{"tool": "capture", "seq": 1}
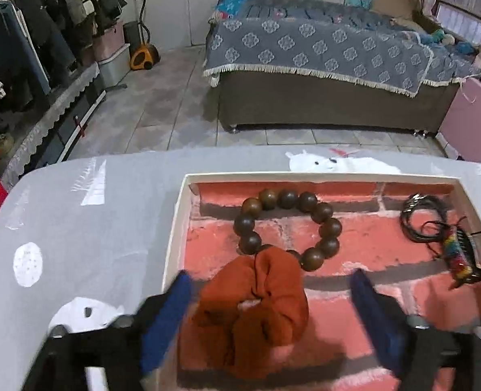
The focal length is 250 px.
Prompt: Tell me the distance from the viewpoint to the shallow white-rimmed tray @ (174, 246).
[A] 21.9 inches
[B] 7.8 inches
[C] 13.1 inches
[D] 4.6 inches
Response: B

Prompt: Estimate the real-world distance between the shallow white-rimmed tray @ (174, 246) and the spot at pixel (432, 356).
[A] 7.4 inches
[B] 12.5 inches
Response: A

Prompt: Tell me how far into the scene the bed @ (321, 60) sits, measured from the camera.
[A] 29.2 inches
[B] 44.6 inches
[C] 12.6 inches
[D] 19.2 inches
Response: B

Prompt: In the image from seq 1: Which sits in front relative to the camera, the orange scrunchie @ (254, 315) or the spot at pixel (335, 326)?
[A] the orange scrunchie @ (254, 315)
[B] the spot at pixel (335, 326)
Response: A

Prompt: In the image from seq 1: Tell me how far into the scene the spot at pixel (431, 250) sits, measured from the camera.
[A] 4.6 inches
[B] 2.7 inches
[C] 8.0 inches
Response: C

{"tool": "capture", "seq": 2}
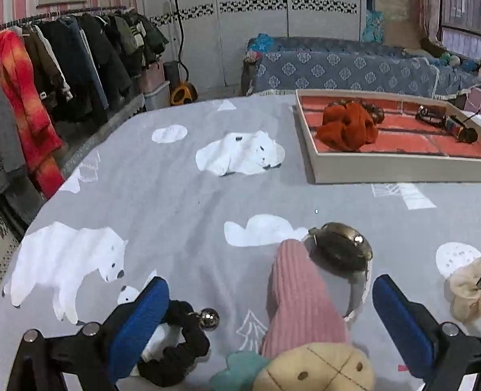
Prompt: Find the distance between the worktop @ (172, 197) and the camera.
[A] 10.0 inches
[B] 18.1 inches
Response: A

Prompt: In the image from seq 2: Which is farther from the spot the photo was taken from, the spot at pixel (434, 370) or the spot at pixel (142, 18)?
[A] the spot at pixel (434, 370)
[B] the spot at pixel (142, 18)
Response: B

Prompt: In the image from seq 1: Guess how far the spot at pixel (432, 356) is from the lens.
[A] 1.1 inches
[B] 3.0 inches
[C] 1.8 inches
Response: C

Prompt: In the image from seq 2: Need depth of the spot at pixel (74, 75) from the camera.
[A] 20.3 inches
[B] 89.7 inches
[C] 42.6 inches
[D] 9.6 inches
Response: C

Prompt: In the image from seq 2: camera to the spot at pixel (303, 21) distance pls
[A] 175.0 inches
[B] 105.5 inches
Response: B

